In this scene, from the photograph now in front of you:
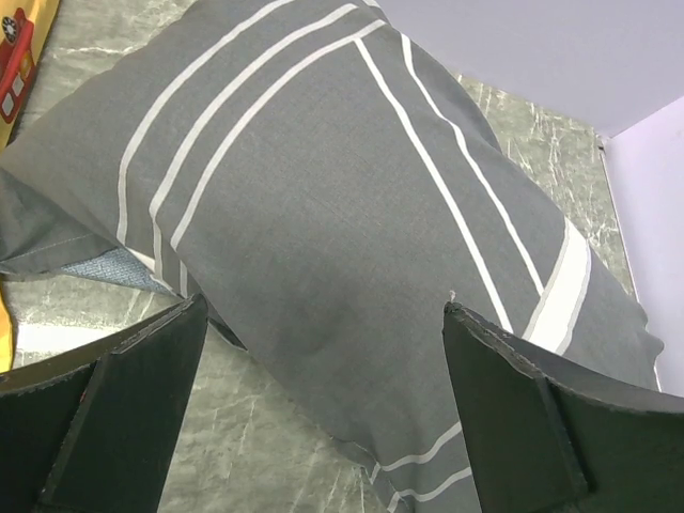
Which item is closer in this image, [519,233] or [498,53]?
[519,233]

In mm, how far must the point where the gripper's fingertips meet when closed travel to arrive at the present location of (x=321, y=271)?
122

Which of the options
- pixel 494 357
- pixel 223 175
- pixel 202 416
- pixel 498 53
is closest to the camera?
pixel 494 357

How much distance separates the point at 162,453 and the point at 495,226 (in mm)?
253

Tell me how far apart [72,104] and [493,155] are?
305 mm

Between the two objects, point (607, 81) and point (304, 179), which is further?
point (607, 81)

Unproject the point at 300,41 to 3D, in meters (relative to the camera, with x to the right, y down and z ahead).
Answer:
(-0.027, -0.152, 0.289)

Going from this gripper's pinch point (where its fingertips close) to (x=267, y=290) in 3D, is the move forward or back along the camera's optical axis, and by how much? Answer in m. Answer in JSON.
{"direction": "forward", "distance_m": 0.130}

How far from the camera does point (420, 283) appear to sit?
0.888ft

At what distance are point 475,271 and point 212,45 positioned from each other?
23.3cm

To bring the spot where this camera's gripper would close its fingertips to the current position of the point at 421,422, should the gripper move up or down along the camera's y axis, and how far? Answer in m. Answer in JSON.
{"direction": "down", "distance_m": 0.094}

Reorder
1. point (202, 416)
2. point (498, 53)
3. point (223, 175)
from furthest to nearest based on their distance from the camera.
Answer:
point (498, 53)
point (202, 416)
point (223, 175)

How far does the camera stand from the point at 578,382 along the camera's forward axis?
0.256ft

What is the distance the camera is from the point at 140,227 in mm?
292

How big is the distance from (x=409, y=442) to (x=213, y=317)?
0.581 feet

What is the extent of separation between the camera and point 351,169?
0.889 ft

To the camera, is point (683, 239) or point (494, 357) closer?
point (494, 357)

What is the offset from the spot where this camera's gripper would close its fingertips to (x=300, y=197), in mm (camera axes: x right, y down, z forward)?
(-19, -57, 115)

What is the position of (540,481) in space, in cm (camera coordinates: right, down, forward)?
(3.7, 4.1, 7.7)

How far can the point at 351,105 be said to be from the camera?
11.15 inches

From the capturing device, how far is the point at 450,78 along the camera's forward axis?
36.0 centimetres

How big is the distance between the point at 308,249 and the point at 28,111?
1.066 feet

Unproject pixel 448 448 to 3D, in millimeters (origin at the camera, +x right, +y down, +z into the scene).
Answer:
(75, 132, 291)

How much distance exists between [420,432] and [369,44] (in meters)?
0.28

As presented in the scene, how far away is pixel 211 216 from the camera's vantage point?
269 mm

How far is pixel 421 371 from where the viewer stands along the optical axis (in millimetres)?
275

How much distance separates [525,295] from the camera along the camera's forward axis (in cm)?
29.0
